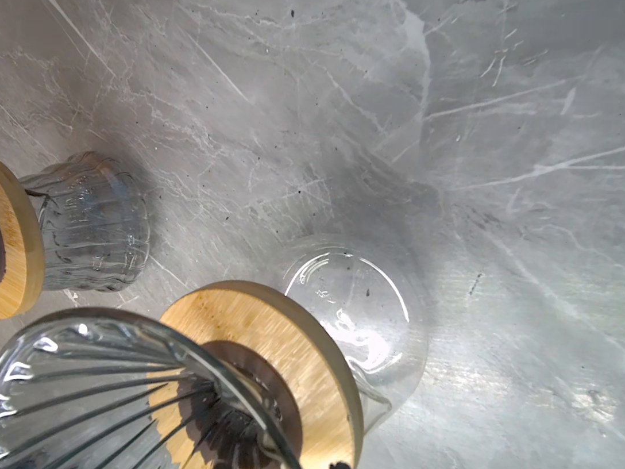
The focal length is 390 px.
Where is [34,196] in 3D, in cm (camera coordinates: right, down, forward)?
(-17.2, -2.2, 23.0)

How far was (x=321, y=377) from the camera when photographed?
5.19 inches

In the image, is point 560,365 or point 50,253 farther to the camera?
point 50,253

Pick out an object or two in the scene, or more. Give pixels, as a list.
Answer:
- glass dripper [83,435]

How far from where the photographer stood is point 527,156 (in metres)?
0.207

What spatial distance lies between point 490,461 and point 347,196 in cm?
17.6

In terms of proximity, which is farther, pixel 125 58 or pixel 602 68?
pixel 125 58

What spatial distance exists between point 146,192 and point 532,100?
0.270 meters

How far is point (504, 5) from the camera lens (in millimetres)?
202

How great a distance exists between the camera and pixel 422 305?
0.239 meters

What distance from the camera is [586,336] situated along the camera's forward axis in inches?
8.19

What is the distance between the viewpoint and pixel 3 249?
0.222 m

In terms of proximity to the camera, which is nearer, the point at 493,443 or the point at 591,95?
the point at 591,95

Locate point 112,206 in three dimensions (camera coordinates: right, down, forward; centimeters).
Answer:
(-14.9, -1.9, 27.9)

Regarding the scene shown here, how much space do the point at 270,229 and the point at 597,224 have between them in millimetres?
184

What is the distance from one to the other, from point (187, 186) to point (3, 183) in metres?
0.115

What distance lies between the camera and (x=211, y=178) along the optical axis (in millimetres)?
285

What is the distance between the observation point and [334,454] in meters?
0.134
